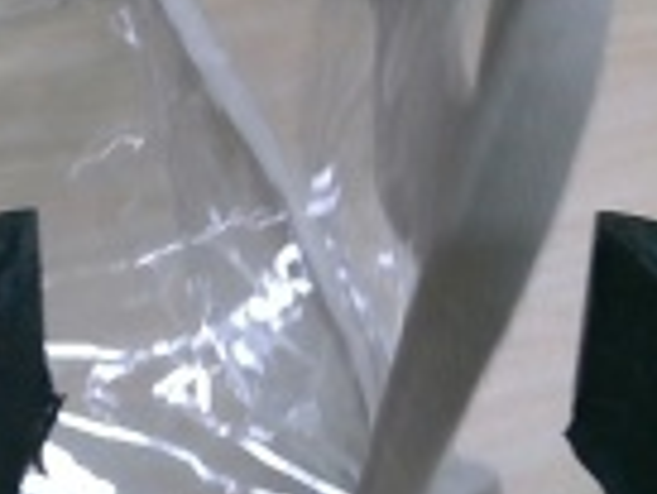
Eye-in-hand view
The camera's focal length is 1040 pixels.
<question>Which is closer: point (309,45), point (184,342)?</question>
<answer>point (184,342)</answer>
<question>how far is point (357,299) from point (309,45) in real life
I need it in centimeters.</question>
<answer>9.1</answer>
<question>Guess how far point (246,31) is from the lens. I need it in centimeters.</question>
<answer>31.6</answer>
